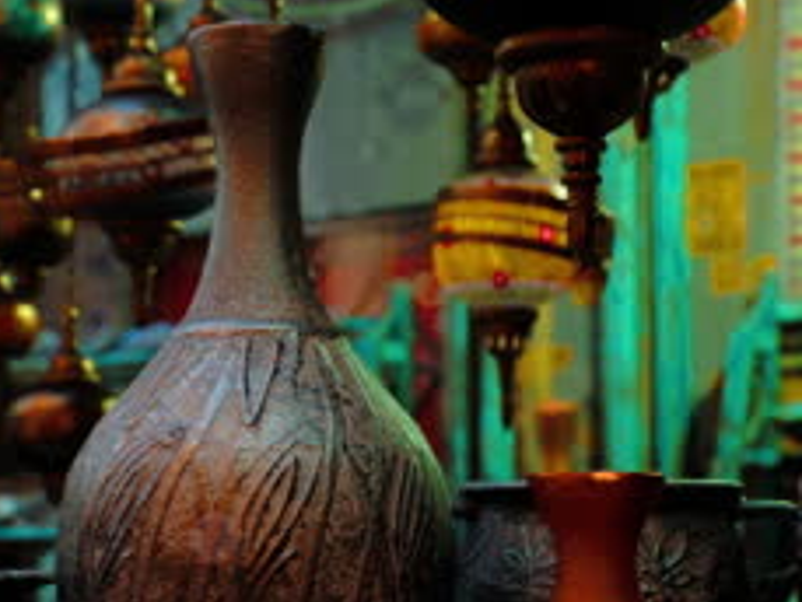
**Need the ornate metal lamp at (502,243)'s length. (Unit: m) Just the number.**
0.31

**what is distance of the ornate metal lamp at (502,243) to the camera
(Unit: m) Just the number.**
2.43

